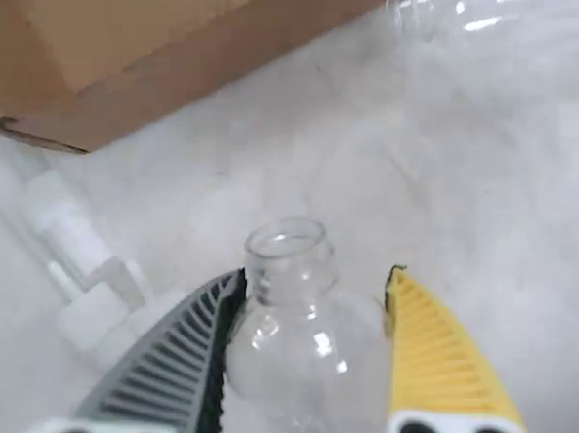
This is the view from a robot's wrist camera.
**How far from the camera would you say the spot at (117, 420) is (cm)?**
7.9

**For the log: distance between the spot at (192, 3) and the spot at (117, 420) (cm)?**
16.4

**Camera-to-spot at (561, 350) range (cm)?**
16.7

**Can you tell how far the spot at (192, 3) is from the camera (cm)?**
18.4

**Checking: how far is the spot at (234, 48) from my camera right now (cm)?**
15.7

